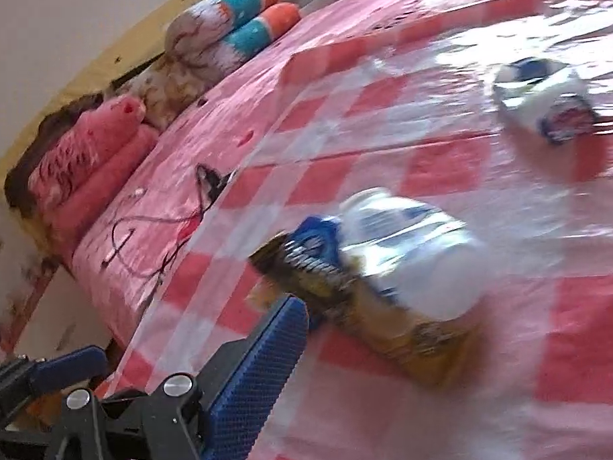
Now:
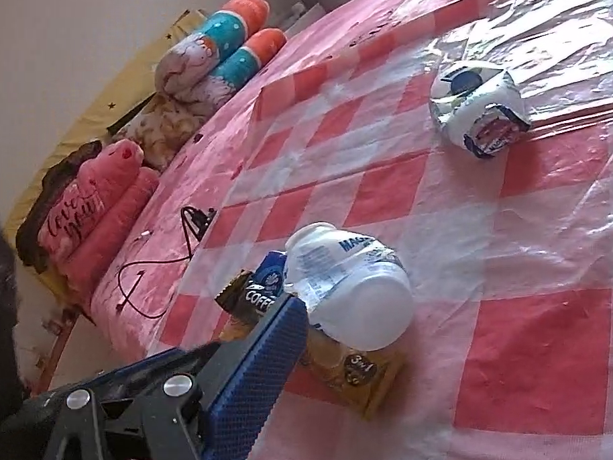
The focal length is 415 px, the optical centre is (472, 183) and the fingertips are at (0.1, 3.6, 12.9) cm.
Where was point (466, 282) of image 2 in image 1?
[544, 258]
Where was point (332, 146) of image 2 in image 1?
[376, 118]
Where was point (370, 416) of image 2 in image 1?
[443, 388]
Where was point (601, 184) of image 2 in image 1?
out of view
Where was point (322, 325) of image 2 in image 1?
[395, 290]
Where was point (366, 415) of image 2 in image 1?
[438, 387]
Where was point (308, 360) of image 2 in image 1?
[358, 332]
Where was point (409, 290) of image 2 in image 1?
[487, 262]
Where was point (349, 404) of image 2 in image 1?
[412, 377]
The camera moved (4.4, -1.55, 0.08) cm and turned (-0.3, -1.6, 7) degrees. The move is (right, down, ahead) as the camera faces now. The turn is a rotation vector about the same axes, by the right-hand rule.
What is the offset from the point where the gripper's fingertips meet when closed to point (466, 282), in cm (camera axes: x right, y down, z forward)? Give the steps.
Same point in image 1: (544, 258)
Lens distortion: small
With the camera's turn undone = (544, 258) rotated by (0.3, 1.6, -7) degrees = (564, 246)
Disparity in x = 564 - 466 = 98 px
Pixels from centre = 564 - 472 = 92 px
Depth = (focal length * move right - pixels from centre * move ahead) / disparity = (415 * 4.4 - 92 * 0.08) / 98 = (1826 - 7.36) / 98 = 1818.64 / 98 = 18.6 cm
Right of the camera = (x - centre x) * depth / focal length = (466 - 472) * 18.6 / 415 = -0.3 cm
Down from the camera = (y - centre y) * depth / focal length = (282 - 183) * 18.6 / 415 = 4.4 cm
Offset = (right, down, depth) - fingertips = (-0.3, 4.4, 18.6) - (0.1, 3.6, 12.9) = (-0.4, 0.8, 5.7) cm
Between the fingers? no
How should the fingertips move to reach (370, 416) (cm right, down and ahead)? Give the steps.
Same point in image 1: (443, 388)
Lens distortion: too large to triangulate
Estimated depth: about 15.3 cm
Right of the camera: about -4.3 cm
Down from the camera: about 9.9 cm
Offset = (right, down, depth) - fingertips = (-4.3, 9.9, 15.3) - (0.1, 3.6, 12.9) = (-4.4, 6.3, 2.4) cm
Between the fingers? no
